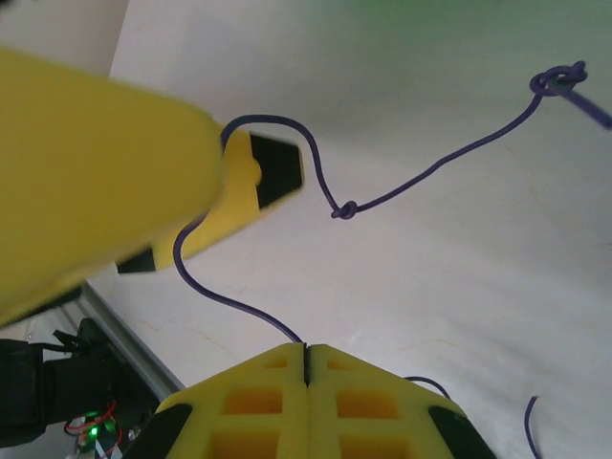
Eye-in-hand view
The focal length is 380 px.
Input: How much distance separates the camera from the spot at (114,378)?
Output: 39.8 centimeters
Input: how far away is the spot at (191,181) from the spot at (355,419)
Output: 4.5 centimeters
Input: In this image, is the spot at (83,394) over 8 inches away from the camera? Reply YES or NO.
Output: YES
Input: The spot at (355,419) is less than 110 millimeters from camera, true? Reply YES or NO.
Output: YES
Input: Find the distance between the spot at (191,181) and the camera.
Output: 5.1 centimeters
